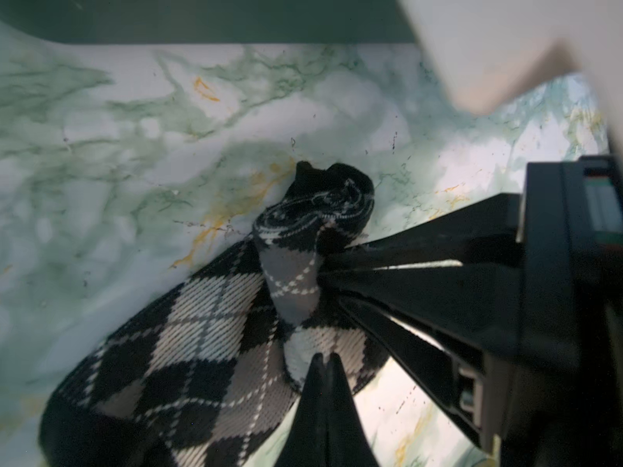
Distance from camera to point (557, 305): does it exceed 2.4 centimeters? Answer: yes
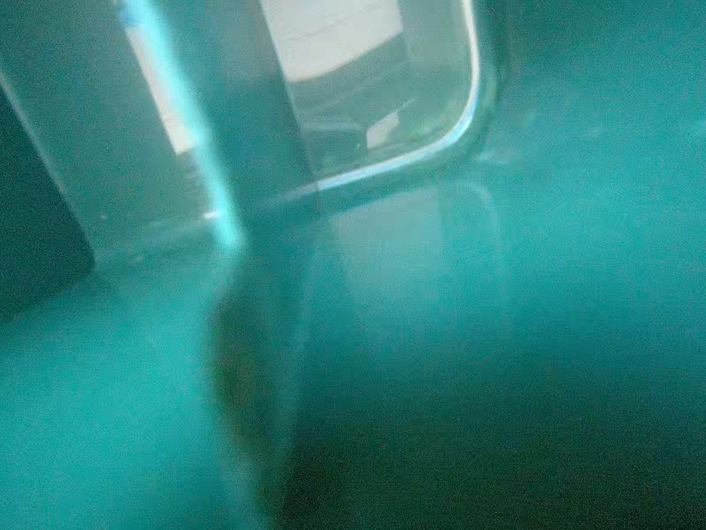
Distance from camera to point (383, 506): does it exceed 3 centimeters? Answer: yes
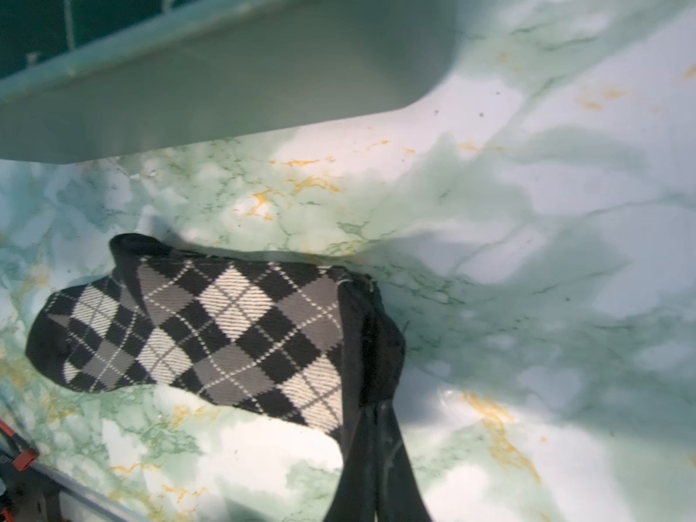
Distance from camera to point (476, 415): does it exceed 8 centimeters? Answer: yes
